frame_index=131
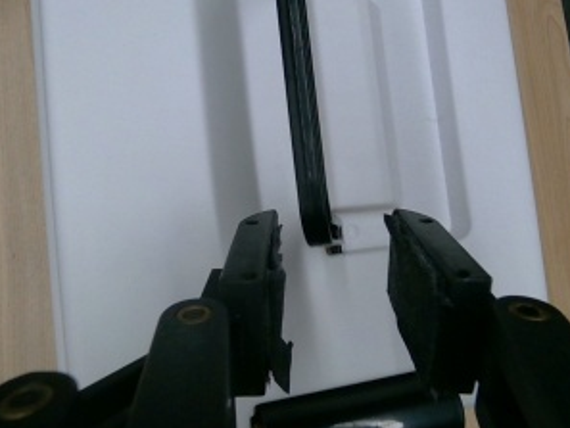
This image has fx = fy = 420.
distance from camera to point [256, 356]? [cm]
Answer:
about 7.8 centimeters
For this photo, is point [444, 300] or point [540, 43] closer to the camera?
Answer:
point [444, 300]
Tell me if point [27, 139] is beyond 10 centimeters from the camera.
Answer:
yep
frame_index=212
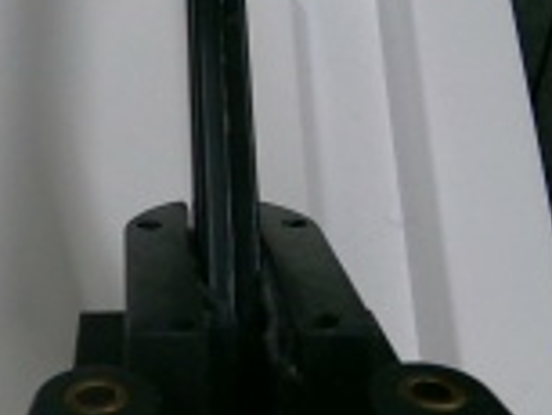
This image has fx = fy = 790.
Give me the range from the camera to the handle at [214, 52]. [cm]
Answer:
about 9.9 centimeters
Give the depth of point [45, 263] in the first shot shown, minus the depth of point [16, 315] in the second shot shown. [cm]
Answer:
5.6 centimeters
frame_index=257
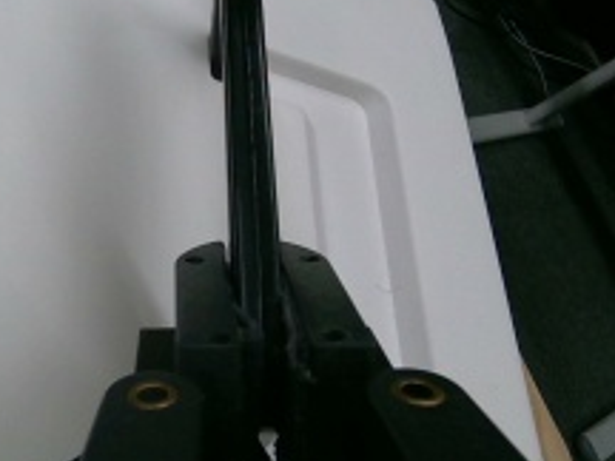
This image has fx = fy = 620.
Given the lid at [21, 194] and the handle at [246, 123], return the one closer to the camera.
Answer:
the handle
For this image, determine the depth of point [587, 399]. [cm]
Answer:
about 146.5 centimeters
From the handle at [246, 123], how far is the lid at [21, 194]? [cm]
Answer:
about 11.3 centimeters
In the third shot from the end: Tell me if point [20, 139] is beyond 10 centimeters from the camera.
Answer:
yep
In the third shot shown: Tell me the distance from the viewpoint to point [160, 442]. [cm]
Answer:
about 6.3 centimeters
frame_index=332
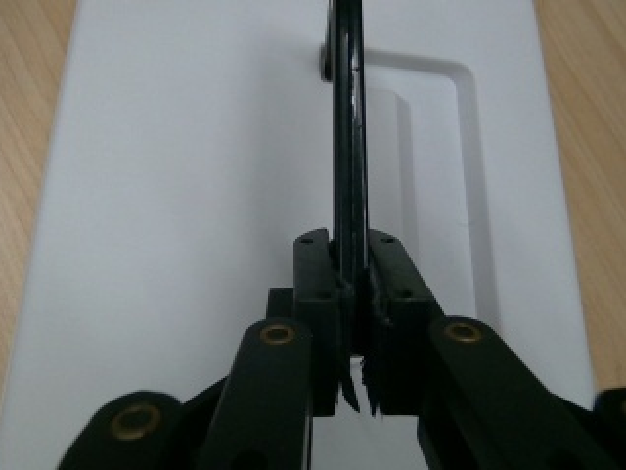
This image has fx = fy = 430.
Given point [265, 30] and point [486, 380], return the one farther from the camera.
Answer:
point [265, 30]
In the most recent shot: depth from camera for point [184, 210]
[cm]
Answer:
about 13.7 centimeters
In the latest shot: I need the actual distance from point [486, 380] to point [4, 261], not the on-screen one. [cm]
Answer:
about 15.4 centimeters
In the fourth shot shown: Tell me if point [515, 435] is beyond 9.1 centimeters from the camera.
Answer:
nope
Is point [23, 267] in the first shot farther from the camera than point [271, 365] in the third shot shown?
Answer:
yep
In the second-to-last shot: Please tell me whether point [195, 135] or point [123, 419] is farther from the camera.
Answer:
point [195, 135]
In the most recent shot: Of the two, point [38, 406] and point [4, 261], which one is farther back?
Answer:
point [4, 261]
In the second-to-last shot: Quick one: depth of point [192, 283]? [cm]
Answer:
about 9.6 centimeters
